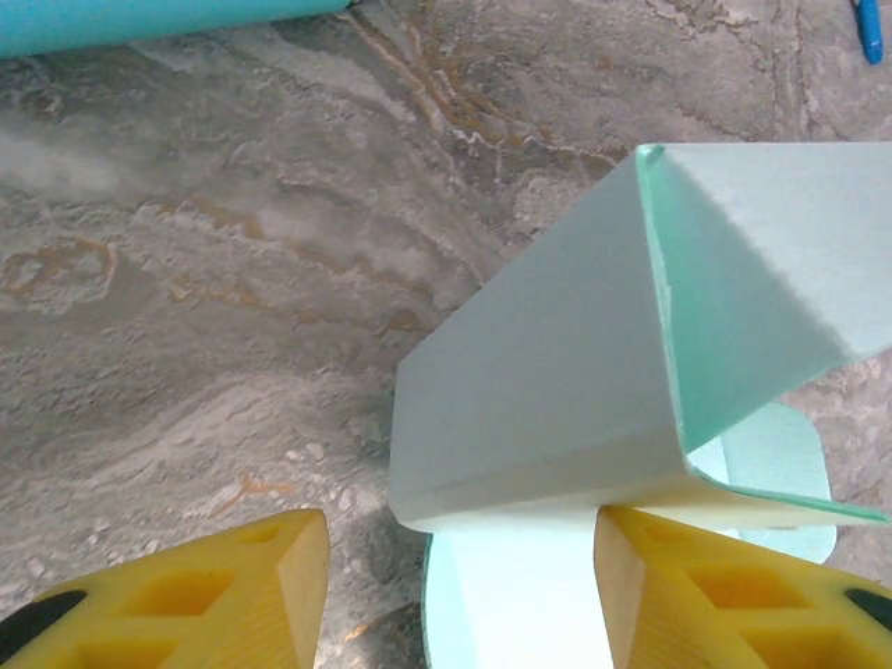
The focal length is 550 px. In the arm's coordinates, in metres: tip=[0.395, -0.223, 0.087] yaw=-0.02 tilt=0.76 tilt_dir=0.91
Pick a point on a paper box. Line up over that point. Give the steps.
Paper box: at (558, 378)
Spot straight below the gripper: (337, 489)
Gap right in the picture: about 0.010 m
Gap up in the picture: about 0.027 m
Picture right, in the arm's axes = (cos(yaw), sin(yaw)) = (cos(-0.02), sin(-0.02)) = (1.000, -0.020)
Picture up, in the arm's axes = (-sin(yaw), cos(yaw)) = (0.020, 1.000)
Move = gap right * picture right + gap up * picture up = 0.010 * (1.000, -0.020) + 0.027 * (0.020, 1.000) = (0.011, 0.027) m
Goal = tip + move = (0.395, -0.223) + (0.011, 0.027) = (0.406, -0.196) m
Length of the move = sqrt(0.011^2 + 0.027^2) = 0.029 m
Lined up before moving (within 0.02 m)? 0.029 >= 0.02, so no
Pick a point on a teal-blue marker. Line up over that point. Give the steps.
Teal-blue marker: at (155, 21)
Spot straight below the gripper: (337, 489)
Gap right in the picture: about -0.053 m
Gap up in the picture: about 0.109 m
Picture right, in the arm's axes = (cos(yaw), sin(yaw)) = (cos(-0.02), sin(-0.02)) = (1.000, -0.020)
Picture up, in the arm's axes = (-sin(yaw), cos(yaw)) = (0.020, 1.000)
Move = gap right * picture right + gap up * picture up = -0.053 * (1.000, -0.020) + 0.109 * (0.020, 1.000) = (-0.051, 0.110) m
Goal = tip + move = (0.395, -0.223) + (-0.051, 0.110) = (0.344, -0.113) m
Length of the move = sqrt((-0.051)^2 + 0.110^2) = 0.121 m
Lined up before moving (within 0.02 m)? 0.121 >= 0.02, so no
